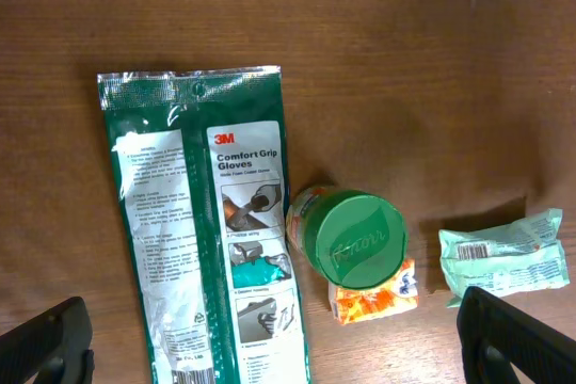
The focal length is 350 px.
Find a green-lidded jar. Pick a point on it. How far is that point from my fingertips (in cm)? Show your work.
Where the fingertips would meet: pixel (262, 315), depth ≈ 9.5 cm
Green-lidded jar: pixel (347, 230), depth ≈ 22.5 cm
Ahead = object depth - fingertip depth = 22.5 - 9.5 = 13.0 cm
Right of the fingertips ≈ 5.4 cm
Down from the fingertips ≈ -0.9 cm
Straight-line distance = sqrt(ahead^2 + right^2 + down^2) = sqrt(13.0^2 + 5.4^2 + (-0.9)^2) = 14.1 cm
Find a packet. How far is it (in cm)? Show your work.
Position in the image: (195, 124)
Edge pixels: (128, 236), (284, 220)
Size in pixels = sqrt((284 - 128)^2 + (236 - 220)^2) = 157 px
Real size ≈ 12.5 cm
Distance = focal length * real size / size in pixels = 350 * 12.5 / 157 = 27.9 cm
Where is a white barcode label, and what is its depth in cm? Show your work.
Position in the image: (470, 251)
Edge pixels: (457, 252), (487, 250)
Size in pixels = sqrt((487 - 457)^2 + (252 - 250)^2) = 30 px
Real size ≈ 2.6 cm
Distance = focal length * real size / size in pixels = 350 * 2.6 / 30 = 30.3 cm
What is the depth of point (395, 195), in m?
0.320
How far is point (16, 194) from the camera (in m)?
0.266
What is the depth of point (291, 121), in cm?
29.7
